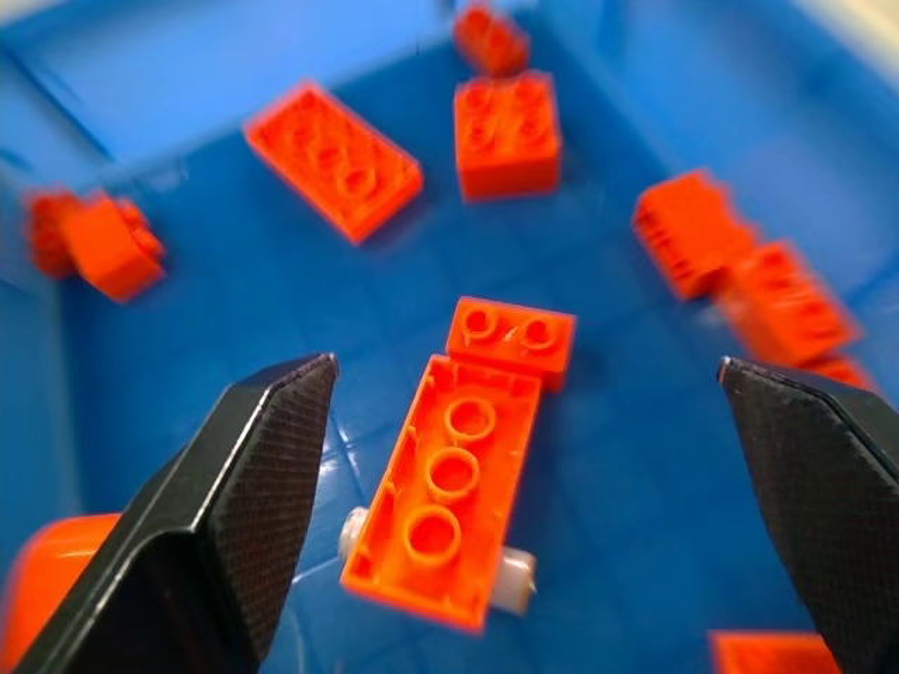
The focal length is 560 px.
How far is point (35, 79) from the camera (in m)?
0.185
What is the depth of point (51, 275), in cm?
20.3
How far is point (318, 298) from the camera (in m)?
0.187
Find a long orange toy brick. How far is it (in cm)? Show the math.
Pixel: (429, 546)
Opposite edges: (409, 612), (473, 364)
Size in the image = √((473 - 409)² + (612 - 364)²) = 256 px
Physical size ≈ 6.5 cm
Depth = focal length × physical size / size in the image = 560 × 6.5 / 256 = 14.2 cm
